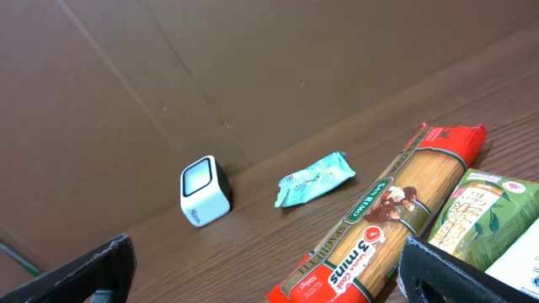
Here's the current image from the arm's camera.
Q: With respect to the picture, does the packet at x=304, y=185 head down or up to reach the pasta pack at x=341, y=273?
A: Down
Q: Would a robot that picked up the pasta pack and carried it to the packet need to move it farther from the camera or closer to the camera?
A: Farther
